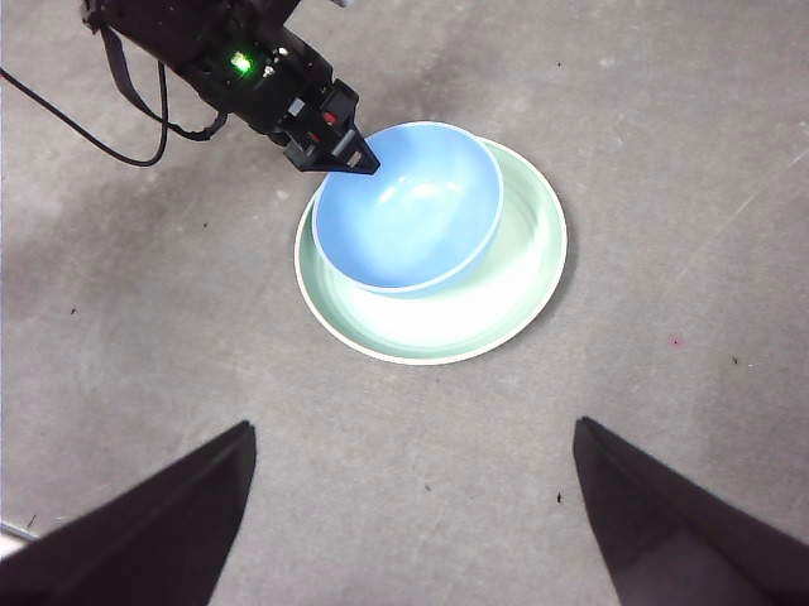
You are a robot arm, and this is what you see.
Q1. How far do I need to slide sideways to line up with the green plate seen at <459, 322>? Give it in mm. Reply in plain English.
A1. For the fingers to line up with the green plate seen at <459, 322>, the hand should shift 32 mm right.

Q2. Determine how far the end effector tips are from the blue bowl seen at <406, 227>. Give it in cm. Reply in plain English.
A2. The blue bowl seen at <406, 227> lies roughly 33.5 cm from the fingertips.

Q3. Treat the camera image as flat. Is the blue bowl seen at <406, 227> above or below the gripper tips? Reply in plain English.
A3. The blue bowl seen at <406, 227> appears above the gripper tips in the camera image.

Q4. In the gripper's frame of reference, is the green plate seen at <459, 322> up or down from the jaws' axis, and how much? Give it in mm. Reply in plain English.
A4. The gripper's vertical error to the green plate seen at <459, 322>, expressed in its own frame, is 90 mm down.

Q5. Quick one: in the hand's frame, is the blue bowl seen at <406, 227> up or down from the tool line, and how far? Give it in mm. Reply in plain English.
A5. The up/down move of the end effector in its own frame that lines it up with the blue bowl seen at <406, 227> is 36 mm down.

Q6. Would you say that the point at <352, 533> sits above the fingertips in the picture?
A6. No.

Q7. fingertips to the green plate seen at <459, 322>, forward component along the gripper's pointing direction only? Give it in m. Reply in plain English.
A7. The forward offset of the green plate seen at <459, 322> from the gripper's fingertips along the tool axis is 0.271 m.

